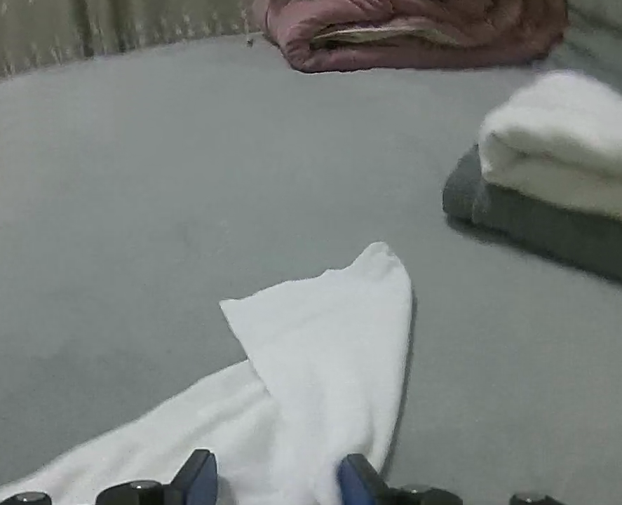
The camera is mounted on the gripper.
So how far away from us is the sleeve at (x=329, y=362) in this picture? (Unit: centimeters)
around 21.1 cm

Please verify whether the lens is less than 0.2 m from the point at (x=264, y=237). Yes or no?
no

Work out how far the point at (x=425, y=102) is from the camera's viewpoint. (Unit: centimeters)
around 59.8 cm

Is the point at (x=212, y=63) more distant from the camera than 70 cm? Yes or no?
yes

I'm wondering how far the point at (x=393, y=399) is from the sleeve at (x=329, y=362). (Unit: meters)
around 0.032 m

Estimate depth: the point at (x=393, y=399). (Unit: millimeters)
around 194 mm

